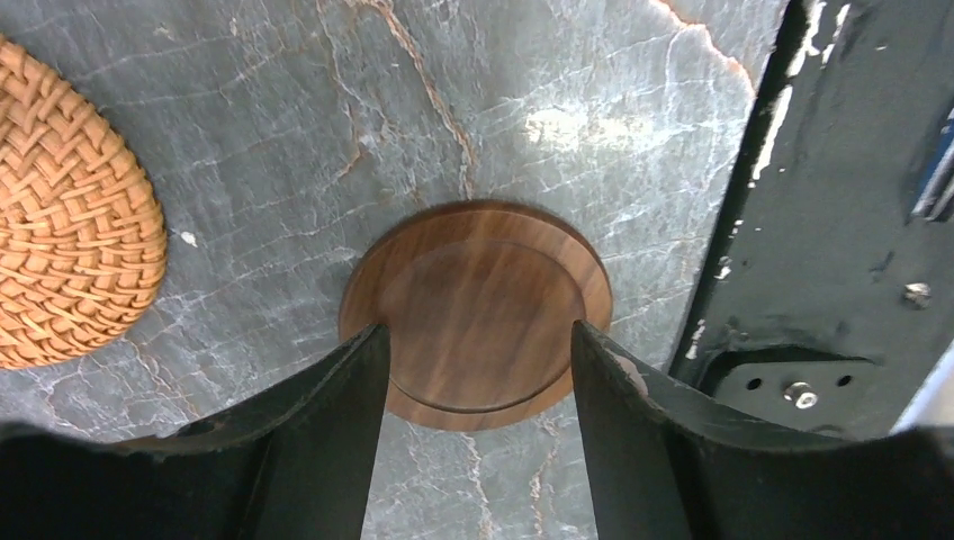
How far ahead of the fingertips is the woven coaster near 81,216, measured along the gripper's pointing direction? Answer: 9 millimetres
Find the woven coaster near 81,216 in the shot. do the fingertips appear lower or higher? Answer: Lower
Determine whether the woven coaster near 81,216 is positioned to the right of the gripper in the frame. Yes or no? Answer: No
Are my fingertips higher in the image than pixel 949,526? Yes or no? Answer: Yes
